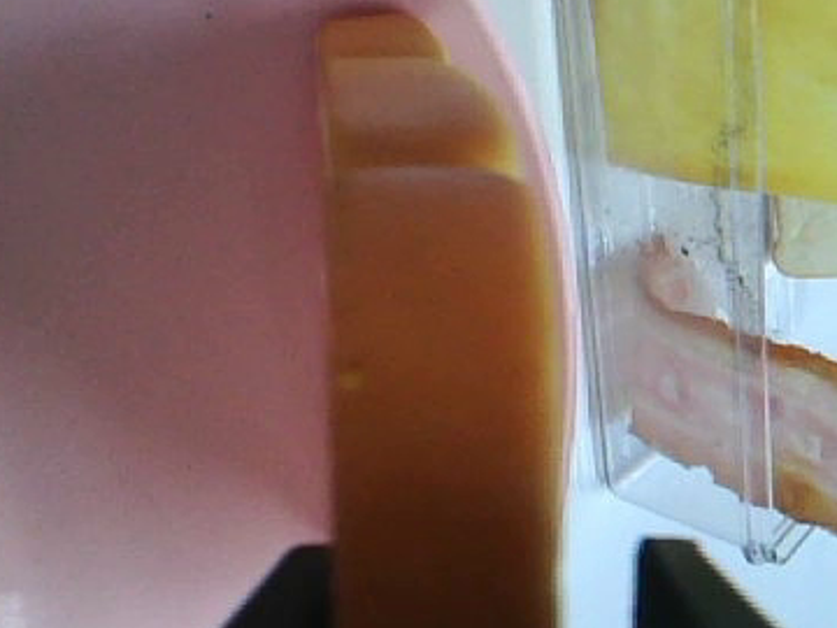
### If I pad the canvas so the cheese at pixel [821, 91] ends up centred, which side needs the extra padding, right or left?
right

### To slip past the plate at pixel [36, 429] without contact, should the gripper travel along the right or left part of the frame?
right

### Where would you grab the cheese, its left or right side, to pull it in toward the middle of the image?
left

